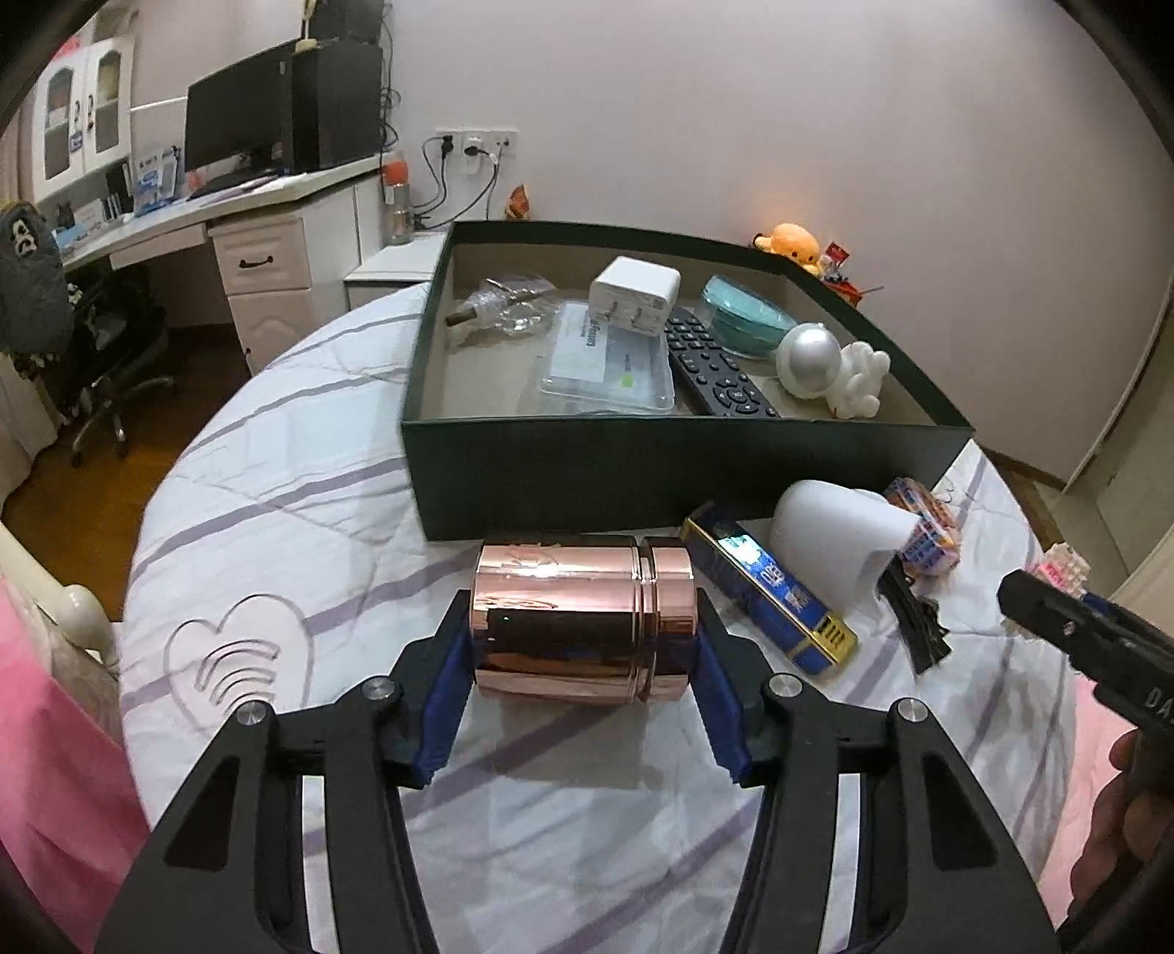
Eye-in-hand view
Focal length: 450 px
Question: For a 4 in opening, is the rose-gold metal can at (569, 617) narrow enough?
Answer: yes

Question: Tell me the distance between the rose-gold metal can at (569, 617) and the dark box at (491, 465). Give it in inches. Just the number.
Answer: 2.3

